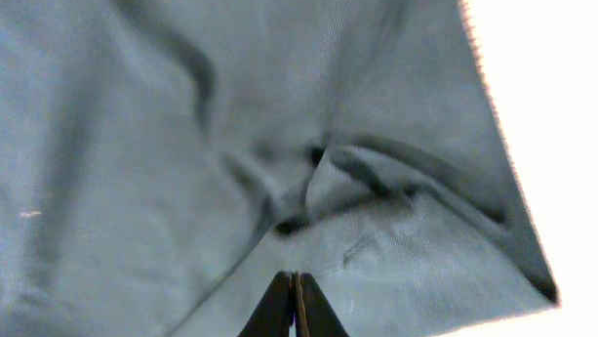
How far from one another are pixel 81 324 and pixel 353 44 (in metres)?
0.301

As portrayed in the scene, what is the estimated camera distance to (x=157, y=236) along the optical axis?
204 mm

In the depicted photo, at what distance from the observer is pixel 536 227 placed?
0.453ft

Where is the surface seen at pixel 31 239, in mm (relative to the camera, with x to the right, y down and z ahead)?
(-211, 56, 243)

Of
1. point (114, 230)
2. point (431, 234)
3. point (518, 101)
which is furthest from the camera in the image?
point (114, 230)

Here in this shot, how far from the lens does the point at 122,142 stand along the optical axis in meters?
0.190

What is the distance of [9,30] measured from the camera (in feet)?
0.622

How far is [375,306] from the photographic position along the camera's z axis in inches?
6.92

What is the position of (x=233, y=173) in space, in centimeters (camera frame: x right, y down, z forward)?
(-3.6, 0.3, 17.3)

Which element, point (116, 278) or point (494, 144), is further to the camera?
point (116, 278)

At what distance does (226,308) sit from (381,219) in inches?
4.74

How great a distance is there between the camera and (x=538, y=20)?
11.8cm

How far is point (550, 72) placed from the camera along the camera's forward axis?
121mm

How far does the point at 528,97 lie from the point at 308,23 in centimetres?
9.5

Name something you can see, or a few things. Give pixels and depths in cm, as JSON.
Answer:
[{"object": "fabric", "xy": [228, 122], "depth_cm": 16.6}]

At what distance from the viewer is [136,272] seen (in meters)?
0.220

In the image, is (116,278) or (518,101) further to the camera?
(116,278)

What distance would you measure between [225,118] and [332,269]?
99 millimetres
